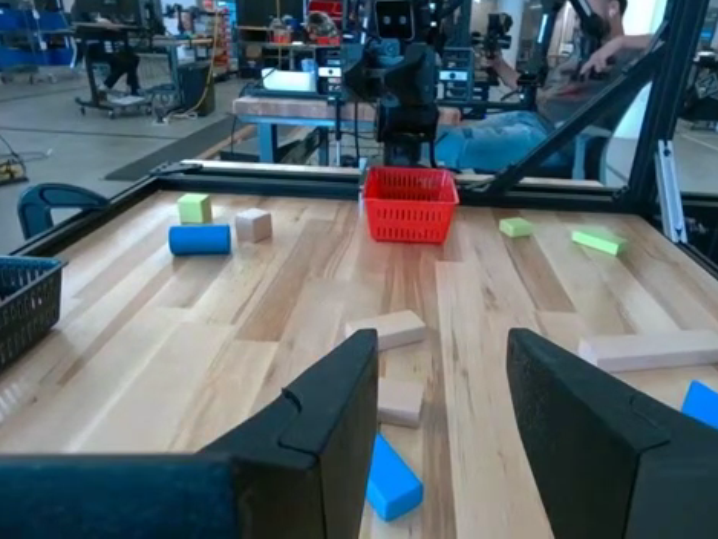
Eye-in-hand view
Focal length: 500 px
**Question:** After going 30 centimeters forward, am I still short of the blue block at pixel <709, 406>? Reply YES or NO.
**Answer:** NO.

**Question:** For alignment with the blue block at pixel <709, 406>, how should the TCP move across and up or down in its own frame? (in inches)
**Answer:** Move the gripper 7.7 inches right and 5.8 inches down.

